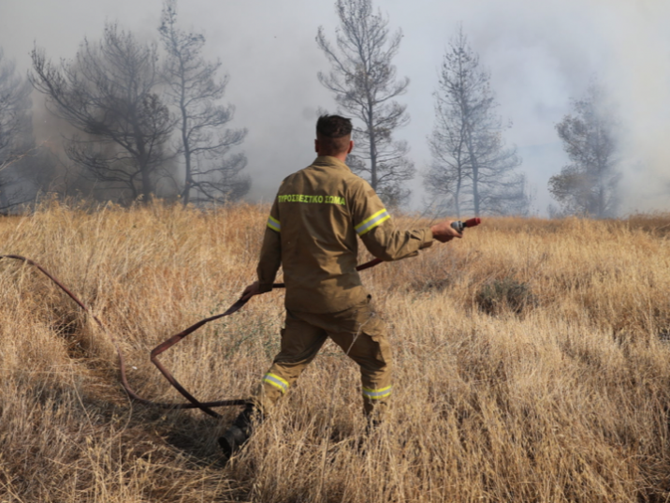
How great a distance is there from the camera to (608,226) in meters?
13.0

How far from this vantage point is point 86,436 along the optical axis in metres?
2.70

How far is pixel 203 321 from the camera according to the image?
3.08 m

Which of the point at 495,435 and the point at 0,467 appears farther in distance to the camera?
the point at 495,435

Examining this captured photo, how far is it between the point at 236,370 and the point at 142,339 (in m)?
1.19

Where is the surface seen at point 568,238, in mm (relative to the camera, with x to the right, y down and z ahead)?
(4448, -250, 10985)

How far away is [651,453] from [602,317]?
2.67 metres

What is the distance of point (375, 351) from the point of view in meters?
2.67

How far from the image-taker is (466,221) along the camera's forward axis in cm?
253

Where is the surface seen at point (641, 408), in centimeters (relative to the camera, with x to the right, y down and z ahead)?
(170, 88, 323)

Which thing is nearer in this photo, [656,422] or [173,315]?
[656,422]

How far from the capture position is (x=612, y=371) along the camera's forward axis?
385cm

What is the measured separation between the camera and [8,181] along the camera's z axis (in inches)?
847

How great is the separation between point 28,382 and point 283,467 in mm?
1944

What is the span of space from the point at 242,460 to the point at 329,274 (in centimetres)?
96

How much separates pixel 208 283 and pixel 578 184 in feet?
82.9

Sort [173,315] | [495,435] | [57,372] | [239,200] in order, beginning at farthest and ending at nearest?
[239,200], [173,315], [57,372], [495,435]

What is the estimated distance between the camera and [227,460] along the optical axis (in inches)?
105

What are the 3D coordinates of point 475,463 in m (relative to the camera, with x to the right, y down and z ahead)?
(0.62, 0.94, 2.52)

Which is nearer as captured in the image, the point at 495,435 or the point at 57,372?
the point at 495,435

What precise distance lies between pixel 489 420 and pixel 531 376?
718mm

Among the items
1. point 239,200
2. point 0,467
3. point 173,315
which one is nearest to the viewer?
point 0,467

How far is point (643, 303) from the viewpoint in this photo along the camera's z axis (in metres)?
5.56
